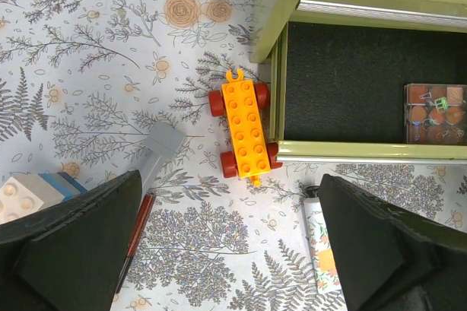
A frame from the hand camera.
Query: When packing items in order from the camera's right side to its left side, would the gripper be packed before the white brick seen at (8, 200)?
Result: yes
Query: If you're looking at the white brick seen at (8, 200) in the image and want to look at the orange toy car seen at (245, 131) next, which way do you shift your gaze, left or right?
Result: right
